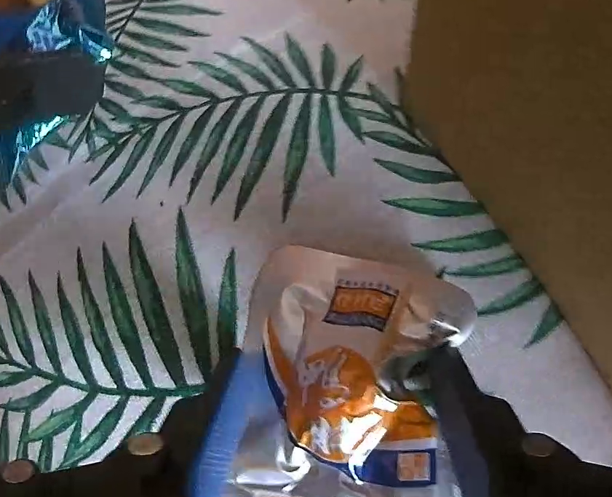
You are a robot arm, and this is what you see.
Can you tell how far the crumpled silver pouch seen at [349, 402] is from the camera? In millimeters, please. 107 mm
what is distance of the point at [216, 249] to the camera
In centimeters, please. 13.8 cm
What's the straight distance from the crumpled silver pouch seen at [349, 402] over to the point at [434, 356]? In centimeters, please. 2.5 cm
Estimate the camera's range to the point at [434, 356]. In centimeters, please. 11.1 cm
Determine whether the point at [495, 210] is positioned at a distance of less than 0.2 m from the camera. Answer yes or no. yes
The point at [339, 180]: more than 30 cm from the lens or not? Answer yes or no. no
